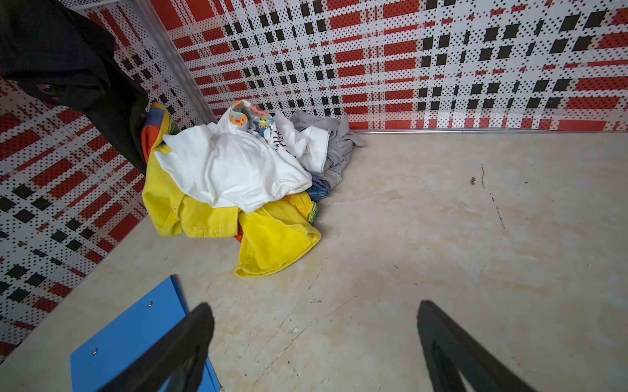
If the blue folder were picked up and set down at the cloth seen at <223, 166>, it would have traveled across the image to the right.
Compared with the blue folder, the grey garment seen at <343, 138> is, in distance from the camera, farther.
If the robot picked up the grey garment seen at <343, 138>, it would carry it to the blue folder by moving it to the left in the frame.
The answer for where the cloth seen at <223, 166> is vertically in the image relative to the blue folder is up.
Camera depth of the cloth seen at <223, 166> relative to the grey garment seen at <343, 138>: closer.
